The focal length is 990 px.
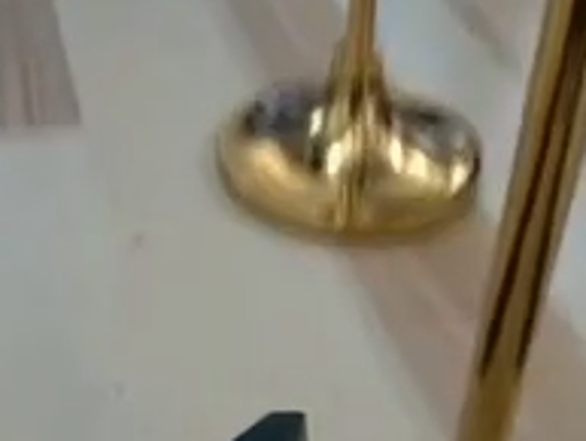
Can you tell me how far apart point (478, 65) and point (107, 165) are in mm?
124

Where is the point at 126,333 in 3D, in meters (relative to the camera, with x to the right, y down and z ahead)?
(-0.034, 0.024, 0.208)

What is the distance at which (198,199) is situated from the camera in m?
0.247

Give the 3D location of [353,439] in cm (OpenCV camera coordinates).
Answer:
(1.2, 4.2, 18.5)

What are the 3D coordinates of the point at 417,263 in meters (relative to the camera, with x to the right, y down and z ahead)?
(0.030, 0.010, 0.229)

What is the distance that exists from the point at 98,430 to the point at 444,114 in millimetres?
134

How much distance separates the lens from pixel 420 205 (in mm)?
240

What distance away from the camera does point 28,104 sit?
0.282m

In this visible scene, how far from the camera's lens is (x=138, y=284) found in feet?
0.723

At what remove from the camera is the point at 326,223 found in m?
0.235

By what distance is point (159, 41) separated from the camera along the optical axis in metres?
0.317

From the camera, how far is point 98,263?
0.226 m

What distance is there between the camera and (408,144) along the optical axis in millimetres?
251

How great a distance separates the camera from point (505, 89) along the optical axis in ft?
0.984

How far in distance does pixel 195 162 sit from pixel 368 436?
4.04 inches
